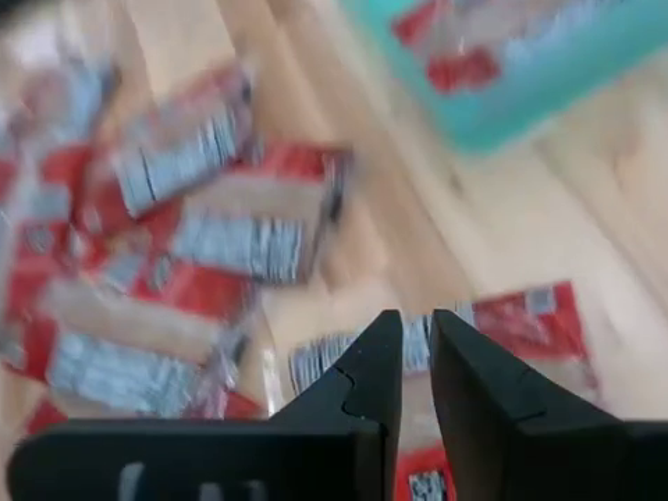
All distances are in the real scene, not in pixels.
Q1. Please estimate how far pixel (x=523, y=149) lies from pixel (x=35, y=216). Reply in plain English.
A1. Looks like 15.7 inches.

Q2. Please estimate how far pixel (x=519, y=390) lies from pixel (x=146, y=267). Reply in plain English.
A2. Looks like 11.4 inches.

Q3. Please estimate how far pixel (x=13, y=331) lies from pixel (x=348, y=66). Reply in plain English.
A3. Looks like 12.5 inches.

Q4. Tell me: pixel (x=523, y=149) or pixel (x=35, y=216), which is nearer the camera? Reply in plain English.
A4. Pixel (x=523, y=149), by the look of it.

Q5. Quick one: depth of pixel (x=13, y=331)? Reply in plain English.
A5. 13.9 inches or so.

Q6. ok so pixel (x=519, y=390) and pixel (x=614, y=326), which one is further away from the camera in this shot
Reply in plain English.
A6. It would be pixel (x=614, y=326).

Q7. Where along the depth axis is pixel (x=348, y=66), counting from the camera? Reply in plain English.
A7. Around 13.9 inches.

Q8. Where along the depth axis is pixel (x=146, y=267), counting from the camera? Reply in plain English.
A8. Roughly 12.3 inches from the viewpoint.

